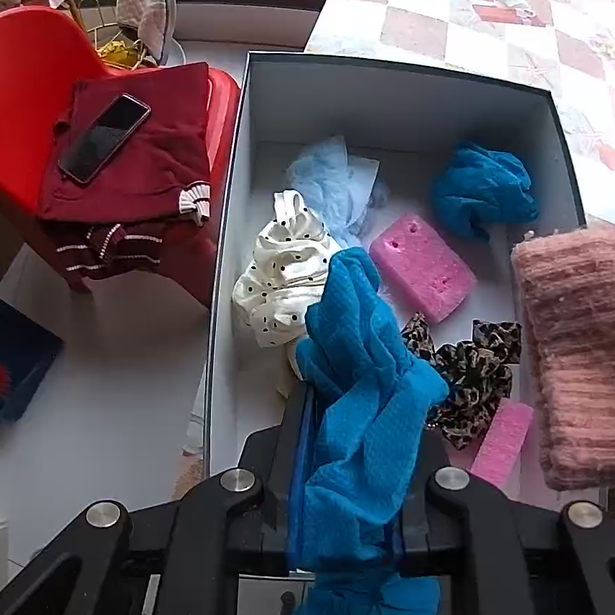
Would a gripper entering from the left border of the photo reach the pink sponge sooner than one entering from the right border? no
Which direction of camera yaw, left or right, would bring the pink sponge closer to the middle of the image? right
